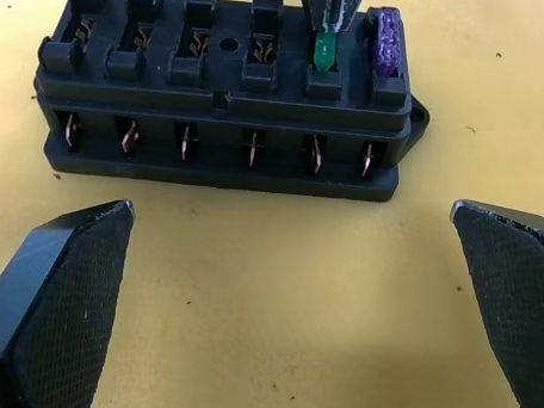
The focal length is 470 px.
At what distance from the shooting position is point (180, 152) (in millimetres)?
117

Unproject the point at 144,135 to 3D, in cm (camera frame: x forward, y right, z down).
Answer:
(11.5, -3.2, -1.7)

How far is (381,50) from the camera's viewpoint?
103mm

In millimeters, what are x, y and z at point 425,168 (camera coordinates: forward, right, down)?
(126, 40, -9)

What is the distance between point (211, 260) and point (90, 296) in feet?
0.13

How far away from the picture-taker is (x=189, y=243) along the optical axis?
0.12 meters

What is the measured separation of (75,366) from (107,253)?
0.82 inches

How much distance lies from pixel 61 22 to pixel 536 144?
5.10 inches

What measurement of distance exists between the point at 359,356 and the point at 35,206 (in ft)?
0.29

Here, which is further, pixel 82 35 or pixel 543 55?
pixel 543 55

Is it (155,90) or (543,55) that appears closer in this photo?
(155,90)

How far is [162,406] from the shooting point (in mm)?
98

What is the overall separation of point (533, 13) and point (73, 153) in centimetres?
15.5

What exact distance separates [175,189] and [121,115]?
0.02m

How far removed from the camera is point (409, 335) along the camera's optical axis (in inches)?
4.07

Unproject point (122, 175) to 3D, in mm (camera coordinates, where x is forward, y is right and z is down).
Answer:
(123, -40, -7)

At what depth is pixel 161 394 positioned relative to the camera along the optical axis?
0.323ft

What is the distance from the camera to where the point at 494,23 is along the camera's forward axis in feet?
0.51

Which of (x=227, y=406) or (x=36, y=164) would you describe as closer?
(x=227, y=406)

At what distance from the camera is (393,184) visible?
0.12m

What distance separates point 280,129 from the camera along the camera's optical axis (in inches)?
4.26
